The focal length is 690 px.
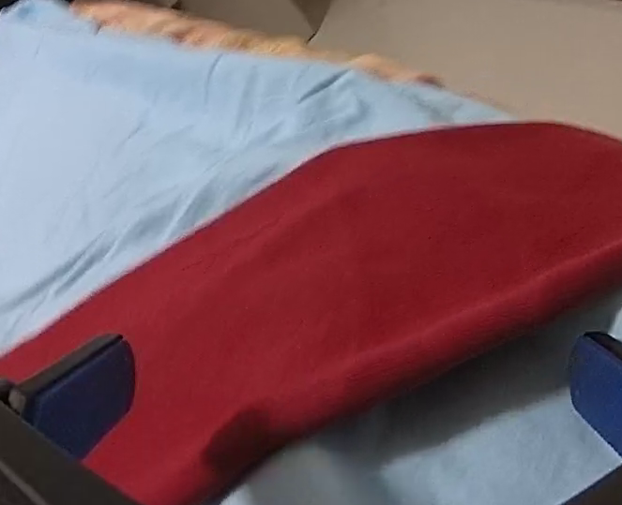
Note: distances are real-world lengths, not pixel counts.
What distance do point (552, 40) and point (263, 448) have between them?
1.47 meters

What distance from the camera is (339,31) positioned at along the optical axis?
209.1 cm

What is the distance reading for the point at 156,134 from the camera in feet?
1.25

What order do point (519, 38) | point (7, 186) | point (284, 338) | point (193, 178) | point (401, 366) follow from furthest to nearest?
point (519, 38) → point (7, 186) → point (193, 178) → point (284, 338) → point (401, 366)

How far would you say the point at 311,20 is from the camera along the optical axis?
7.312 ft

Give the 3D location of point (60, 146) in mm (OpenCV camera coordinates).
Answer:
(-186, -74, 487)

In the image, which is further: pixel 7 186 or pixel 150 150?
pixel 7 186

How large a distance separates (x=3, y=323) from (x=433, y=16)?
5.530 ft

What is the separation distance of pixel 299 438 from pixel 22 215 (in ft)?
1.14

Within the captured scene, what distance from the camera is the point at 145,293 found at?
0.27m

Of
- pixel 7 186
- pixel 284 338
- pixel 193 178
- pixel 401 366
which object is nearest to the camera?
pixel 401 366

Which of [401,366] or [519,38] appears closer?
[401,366]

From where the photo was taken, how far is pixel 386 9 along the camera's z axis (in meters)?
2.01

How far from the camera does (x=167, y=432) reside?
0.680ft

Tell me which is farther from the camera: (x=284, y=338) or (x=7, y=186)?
(x=7, y=186)

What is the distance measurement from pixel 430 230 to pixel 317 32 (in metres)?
2.09

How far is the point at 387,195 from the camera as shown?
22.9 centimetres

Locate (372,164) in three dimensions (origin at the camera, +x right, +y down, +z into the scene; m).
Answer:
(0.022, -0.031, 0.245)

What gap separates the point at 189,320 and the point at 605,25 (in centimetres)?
143.1

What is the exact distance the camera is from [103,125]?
0.45m

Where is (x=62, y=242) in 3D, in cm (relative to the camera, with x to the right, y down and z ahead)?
(-14.0, -0.3, 37.6)

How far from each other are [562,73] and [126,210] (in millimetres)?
1243

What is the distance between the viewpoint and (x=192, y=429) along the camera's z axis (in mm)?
202
